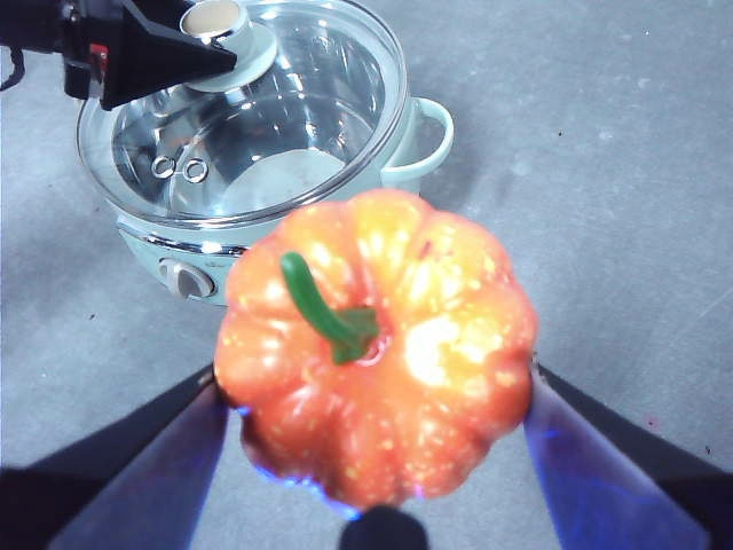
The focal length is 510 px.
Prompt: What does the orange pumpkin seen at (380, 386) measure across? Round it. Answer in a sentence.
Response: The estimated width of the orange pumpkin seen at (380, 386) is 7 cm.

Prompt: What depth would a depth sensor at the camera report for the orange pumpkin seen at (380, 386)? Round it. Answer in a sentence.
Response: The estimated depth of the orange pumpkin seen at (380, 386) from the camera is 10 cm.

